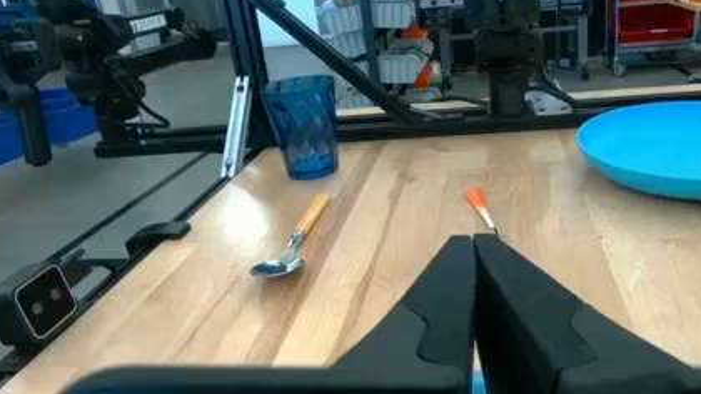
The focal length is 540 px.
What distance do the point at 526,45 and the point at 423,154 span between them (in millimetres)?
197

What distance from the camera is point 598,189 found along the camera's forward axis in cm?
50.1

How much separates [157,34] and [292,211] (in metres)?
0.547

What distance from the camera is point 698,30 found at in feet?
9.664

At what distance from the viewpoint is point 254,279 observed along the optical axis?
18.20 inches

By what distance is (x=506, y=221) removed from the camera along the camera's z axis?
0.475m

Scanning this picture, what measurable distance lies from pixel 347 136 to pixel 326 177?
0.418 feet

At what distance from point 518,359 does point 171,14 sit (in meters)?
1.020

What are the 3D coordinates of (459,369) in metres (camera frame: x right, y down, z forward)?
(0.011, 0.018, 0.056)

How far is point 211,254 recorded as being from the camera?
518 mm

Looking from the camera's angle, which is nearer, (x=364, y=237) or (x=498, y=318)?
(x=498, y=318)

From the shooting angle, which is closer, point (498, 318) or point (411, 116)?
point (498, 318)

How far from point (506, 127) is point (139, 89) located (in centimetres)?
55.4

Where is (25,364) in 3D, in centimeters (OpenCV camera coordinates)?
(-22.2, 11.5, 40.8)

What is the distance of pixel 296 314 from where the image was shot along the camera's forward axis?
0.402m

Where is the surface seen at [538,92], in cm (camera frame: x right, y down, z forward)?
(26.5, -14.7, 72.4)

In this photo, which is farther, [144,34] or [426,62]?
[426,62]

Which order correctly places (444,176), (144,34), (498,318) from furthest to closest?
1. (144,34)
2. (444,176)
3. (498,318)

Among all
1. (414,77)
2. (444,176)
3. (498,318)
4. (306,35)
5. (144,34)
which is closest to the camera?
(498,318)

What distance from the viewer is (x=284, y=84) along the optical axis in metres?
0.644

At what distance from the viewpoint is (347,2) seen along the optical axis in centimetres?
251.0

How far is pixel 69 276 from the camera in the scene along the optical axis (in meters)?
0.472

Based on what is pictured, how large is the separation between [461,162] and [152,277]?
344mm
